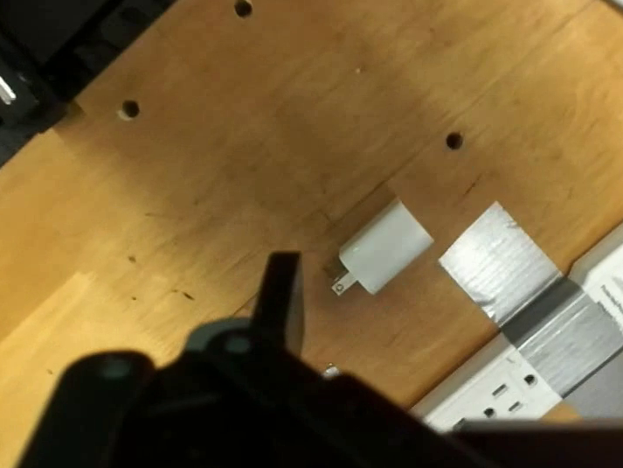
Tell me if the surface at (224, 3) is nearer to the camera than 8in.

No.

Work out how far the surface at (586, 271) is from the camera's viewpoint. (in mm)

Roughly 330mm.

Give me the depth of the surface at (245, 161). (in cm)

It's roughly 35.9cm from the lens.

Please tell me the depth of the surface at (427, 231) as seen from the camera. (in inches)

Close to 14.0in.

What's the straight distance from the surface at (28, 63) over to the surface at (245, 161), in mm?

About 117mm.

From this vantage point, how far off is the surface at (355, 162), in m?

Around 0.355m.

